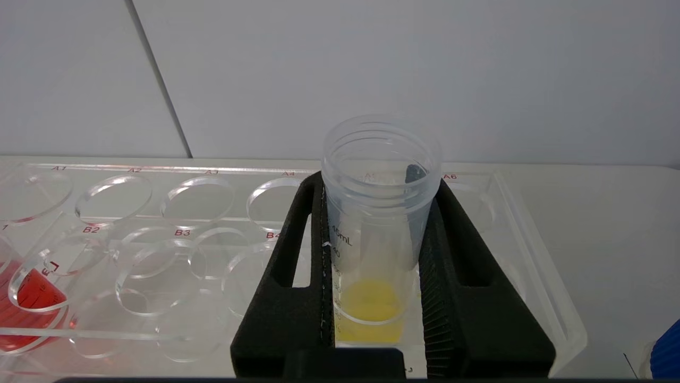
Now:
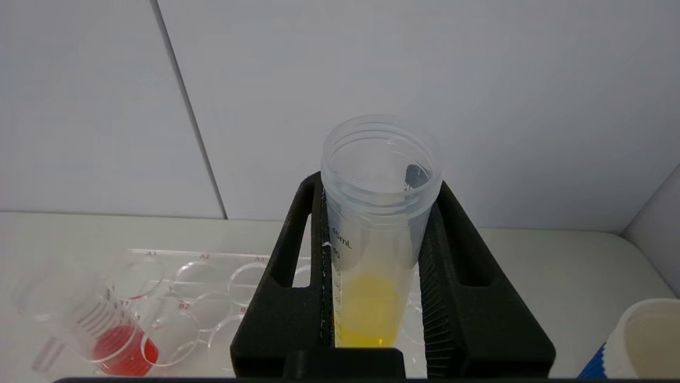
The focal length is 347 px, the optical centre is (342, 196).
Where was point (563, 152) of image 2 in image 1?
[626, 42]
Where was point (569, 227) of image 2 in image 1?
[618, 159]
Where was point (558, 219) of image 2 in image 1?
[606, 148]
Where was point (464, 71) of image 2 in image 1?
out of view
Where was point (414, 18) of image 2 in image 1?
out of view
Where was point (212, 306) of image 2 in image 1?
[156, 247]
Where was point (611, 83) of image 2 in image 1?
out of view
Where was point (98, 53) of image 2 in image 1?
out of view
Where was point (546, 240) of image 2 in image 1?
[590, 174]
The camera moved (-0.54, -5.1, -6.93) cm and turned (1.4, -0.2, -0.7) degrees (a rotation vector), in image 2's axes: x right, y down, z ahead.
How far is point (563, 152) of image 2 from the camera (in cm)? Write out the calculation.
Same point in image 1: (626, 42)
Lens distortion: small
Without the rotation = (626, 42) rotated by (-1.4, 0.2, 0.7) degrees = (627, 55)
Disparity in y = 55 − 152 = -97 px
Pixels from centre = 55 − 196 = -141 px
Depth = (focal length × move down − pixels from centre × move ahead) / disparity = (347 × (-5.1) − (-141) × (-6.93)) / (-97) = (-1769.7 − 977.13) / (-97) = -2746.83 / (-97) = 28.3 cm
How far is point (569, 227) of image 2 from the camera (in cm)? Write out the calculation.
Same point in image 1: (618, 159)
Lens distortion: small
Without the rotation = (618, 159) rotated by (-1.4, 0.2, 0.7) degrees = (620, 171)
Disparity in y = 171 − 227 = -56 px
Pixels from centre = 171 − 196 = -25 px
Depth = (focal length × move down − pixels from centre × move ahead) / disparity = (347 × (-5.1) − (-25) × (-6.93)) / (-56) = (-1769.7 − 173.25) / (-56) = -1942.95 / (-56) = 34.7 cm
